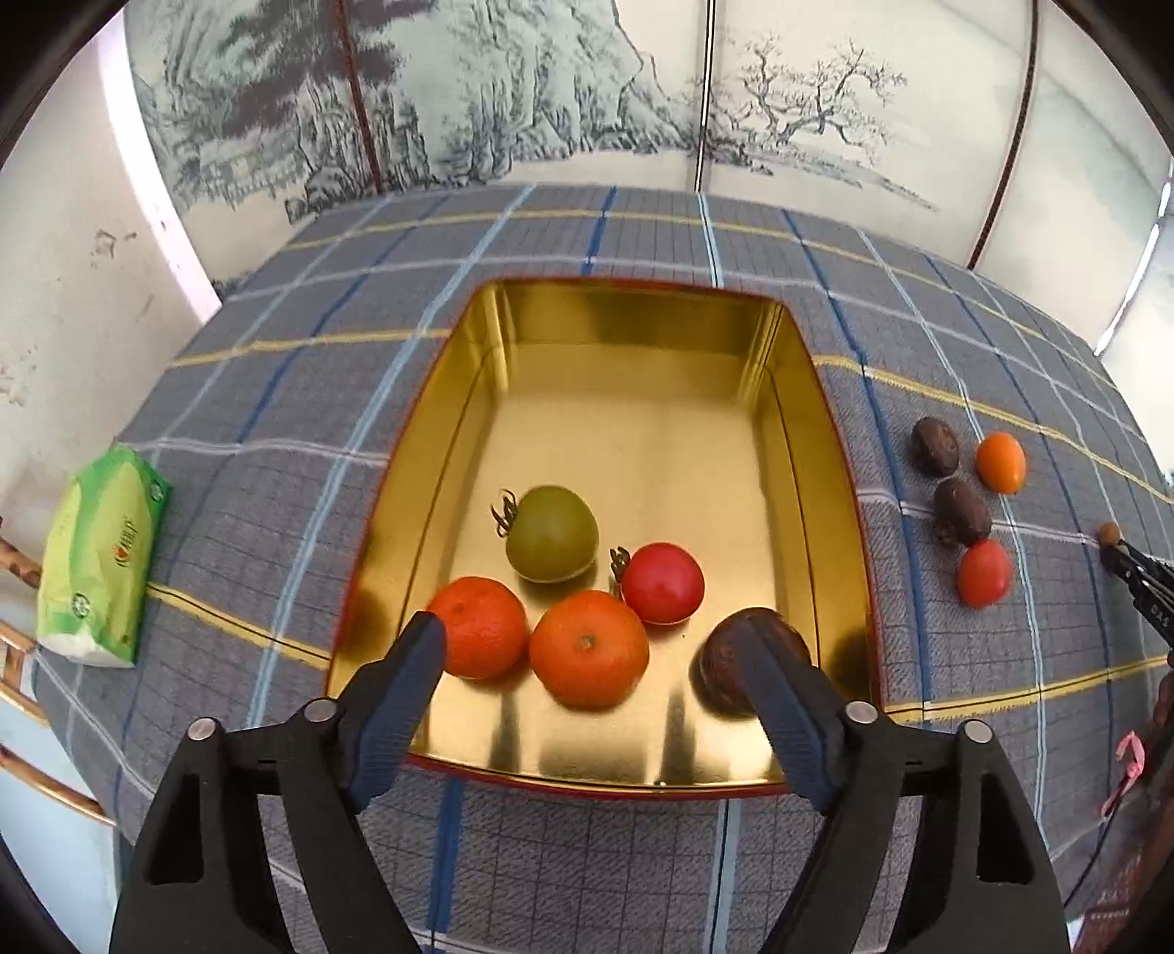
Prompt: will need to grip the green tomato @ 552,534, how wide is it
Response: 3.6 cm.

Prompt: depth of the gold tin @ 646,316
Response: 24.5 cm.

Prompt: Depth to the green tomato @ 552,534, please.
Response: 16.5 cm.

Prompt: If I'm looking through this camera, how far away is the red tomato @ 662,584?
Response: 15.8 cm.

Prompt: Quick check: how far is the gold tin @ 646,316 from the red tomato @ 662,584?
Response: 16.2 cm.

